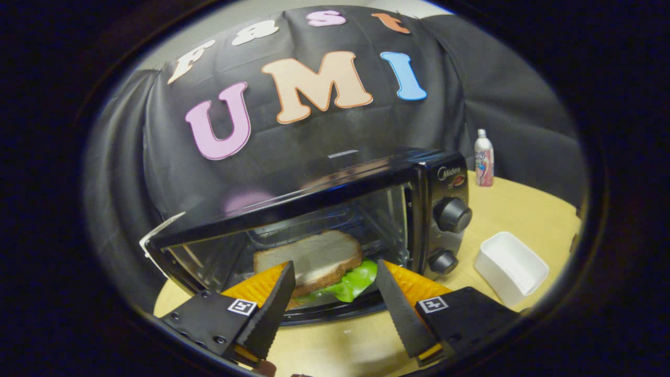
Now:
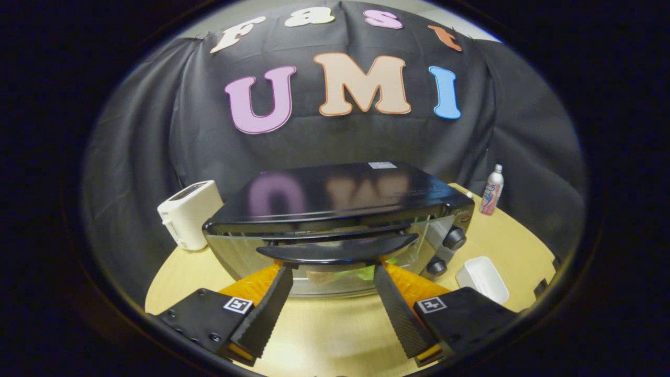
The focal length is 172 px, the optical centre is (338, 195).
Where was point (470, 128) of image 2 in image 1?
[440, 105]
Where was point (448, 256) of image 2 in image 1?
[454, 243]
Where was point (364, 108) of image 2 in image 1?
[323, 107]
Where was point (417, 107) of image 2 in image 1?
[379, 95]
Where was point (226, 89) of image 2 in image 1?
[186, 118]
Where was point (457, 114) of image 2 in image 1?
[423, 94]
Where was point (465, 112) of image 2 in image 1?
[430, 90]
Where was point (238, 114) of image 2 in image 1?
[202, 142]
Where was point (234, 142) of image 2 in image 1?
[204, 171]
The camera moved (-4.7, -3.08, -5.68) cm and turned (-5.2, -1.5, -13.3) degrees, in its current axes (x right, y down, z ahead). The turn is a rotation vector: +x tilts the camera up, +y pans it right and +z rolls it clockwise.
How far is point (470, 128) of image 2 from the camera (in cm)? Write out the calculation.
Same point in image 1: (440, 105)
Lens distortion: too large to triangulate
Estimated depth ≈ 60.1 cm
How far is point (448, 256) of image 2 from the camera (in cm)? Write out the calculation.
Same point in image 1: (454, 243)
Lens distortion: too large to triangulate
Estimated depth ≈ 19.5 cm
